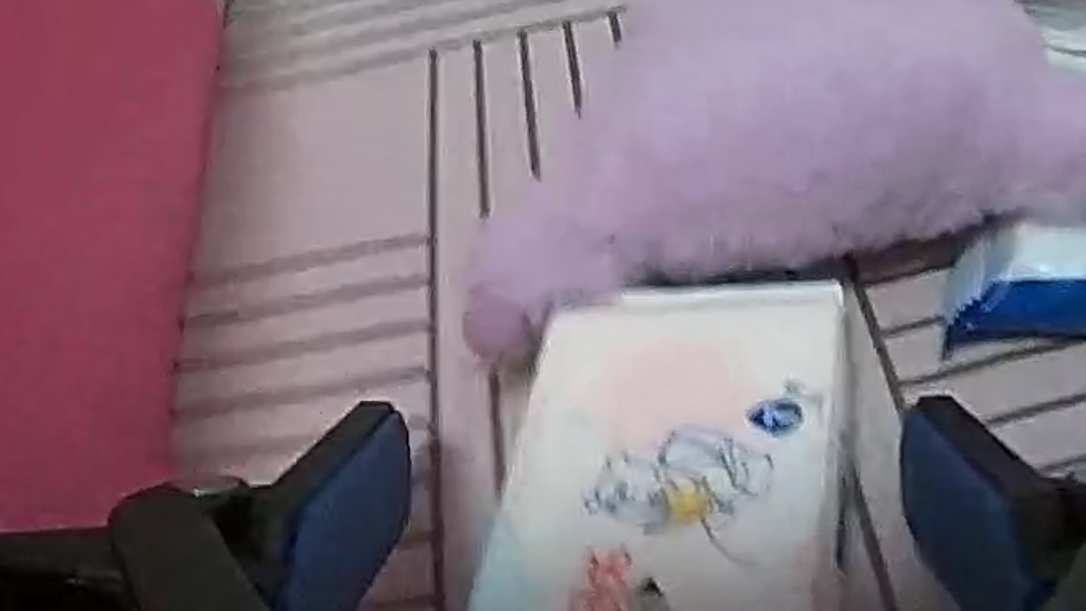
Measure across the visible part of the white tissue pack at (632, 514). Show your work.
Actual span ≈ 4.2 cm
Edge pixels: (498, 507), (840, 526)
Apparent span = sqrt((840 - 498)^2 + (526 - 507)^2) = 343 px
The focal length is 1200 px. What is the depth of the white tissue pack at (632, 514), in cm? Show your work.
Distance = focal length * actual span / apparent span = 1200 * 4.2 / 343 = 14.7 cm
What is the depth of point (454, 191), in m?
0.226
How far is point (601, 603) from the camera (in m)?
0.132
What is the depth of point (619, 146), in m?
0.182
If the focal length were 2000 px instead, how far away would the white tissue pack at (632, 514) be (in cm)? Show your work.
Distance = focal length * actual span / apparent span = 2000 * 4.2 / 343 = 24.5 cm
